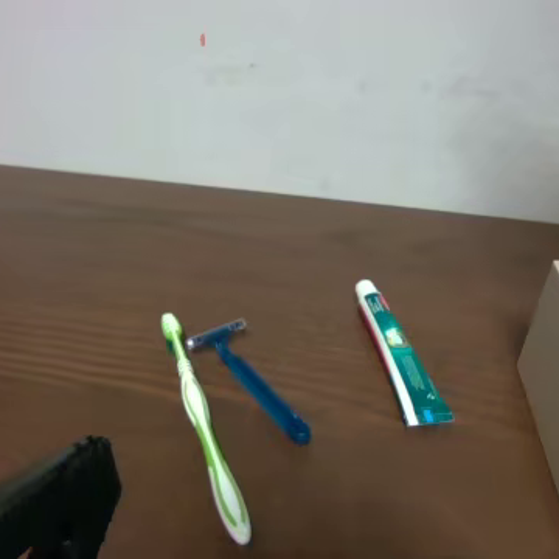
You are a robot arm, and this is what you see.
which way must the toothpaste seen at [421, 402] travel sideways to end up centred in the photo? left
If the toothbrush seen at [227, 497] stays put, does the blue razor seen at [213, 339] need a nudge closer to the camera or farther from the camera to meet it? closer
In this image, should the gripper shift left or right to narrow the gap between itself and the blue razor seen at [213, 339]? left
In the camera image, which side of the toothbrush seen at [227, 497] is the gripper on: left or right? right
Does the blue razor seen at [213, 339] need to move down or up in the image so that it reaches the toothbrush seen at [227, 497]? down
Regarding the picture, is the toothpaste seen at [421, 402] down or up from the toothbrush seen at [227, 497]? up
